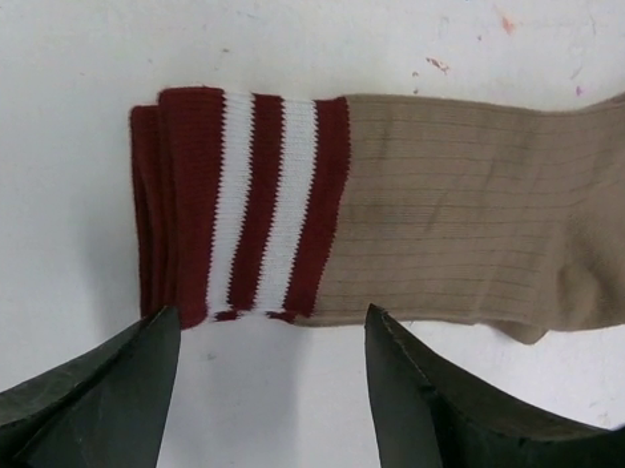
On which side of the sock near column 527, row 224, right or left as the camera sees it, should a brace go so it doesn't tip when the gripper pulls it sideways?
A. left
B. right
A
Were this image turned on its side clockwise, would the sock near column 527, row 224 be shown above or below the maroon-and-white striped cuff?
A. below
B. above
A
